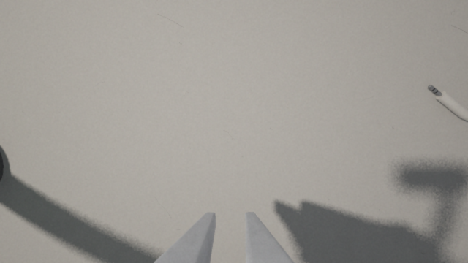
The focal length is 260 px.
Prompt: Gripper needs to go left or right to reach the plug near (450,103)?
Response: Right.

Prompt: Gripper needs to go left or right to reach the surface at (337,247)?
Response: Right.

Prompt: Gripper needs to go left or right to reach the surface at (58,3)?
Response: Left.

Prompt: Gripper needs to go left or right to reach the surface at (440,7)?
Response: Right.

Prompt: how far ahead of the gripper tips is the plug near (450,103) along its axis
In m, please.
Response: 0.074 m.

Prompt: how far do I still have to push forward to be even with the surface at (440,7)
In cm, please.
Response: 8.3 cm.

